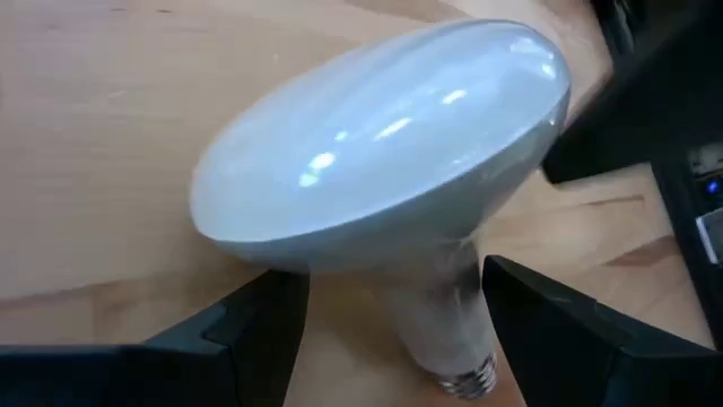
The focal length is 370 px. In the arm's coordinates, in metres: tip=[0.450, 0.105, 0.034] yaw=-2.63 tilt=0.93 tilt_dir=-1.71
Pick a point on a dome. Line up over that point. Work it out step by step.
Dome: at (475, 262)
Spot straight below the gripper: (398, 270)
Gap right in the image: about 0.018 m
Gap up in the image: about 0.002 m
Image right, in the arm's axes = (cos(yaw), sin(yaw)) = (cos(-2.63), sin(-2.63)) = (-0.872, -0.490)
Image up, in the arm's axes = (-sin(yaw), cos(yaw)) = (0.490, -0.872)
Move = gap right * image right + gap up * image up = 0.018 * (-0.872, -0.490) + 0.002 * (0.490, -0.872) = (-0.015, -0.011) m
Goal = tip + move = (0.450, 0.105) + (-0.015, -0.011) = (0.435, 0.094) m
Length of the move = sqrt((-0.015)^2 + (-0.011)^2) = 0.019 m
Already lined up (within 0.02 m)? 0.019 < 0.02, so yes
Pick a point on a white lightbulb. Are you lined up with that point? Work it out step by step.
White lightbulb: at (384, 135)
Spot straight below the gripper: (398, 270)
Gap right in the image: about -0.037 m
Gap up in the image: about 0.016 m
Image right, in the arm's axes = (cos(yaw), sin(yaw)) = (cos(-2.63), sin(-2.63)) = (-0.872, -0.490)
Image up, in the arm's axes = (-sin(yaw), cos(yaw)) = (0.490, -0.872)
Move = gap right * image right + gap up * image up = -0.037 * (-0.872, -0.490) + 0.016 * (0.490, -0.872) = (0.040, 0.004) m
Goal = tip + move = (0.450, 0.105) + (0.040, 0.004) = (0.490, 0.109) m
Length of the move = sqrt(0.040^2 + 0.004^2) = 0.040 m
Lined up (within 0.02 m)? 0.040 >= 0.02, so no
